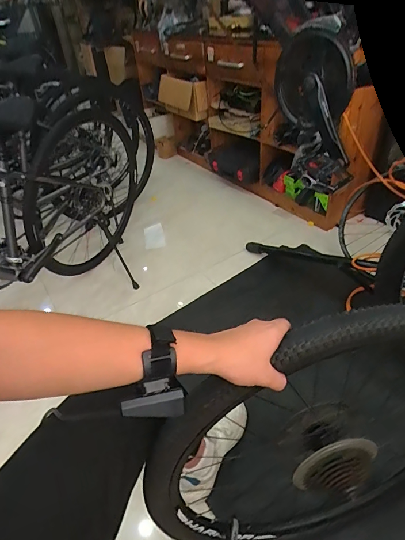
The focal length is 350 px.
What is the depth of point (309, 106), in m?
0.663
